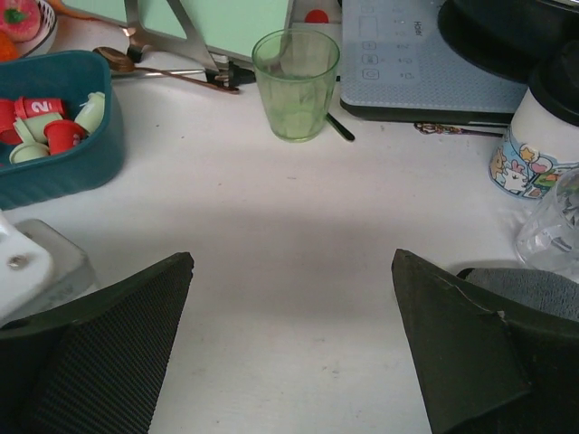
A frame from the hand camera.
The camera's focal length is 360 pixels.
<question>Which way do we move the dark teal storage basket near 67,76 to line it up with the gripper, right or left in the photo?</question>
<answer>right</answer>
<question>In terms of the image's left and right, which way does the green cup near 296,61 go to reach the dark teal storage basket near 67,76?</question>
<answer>left</answer>
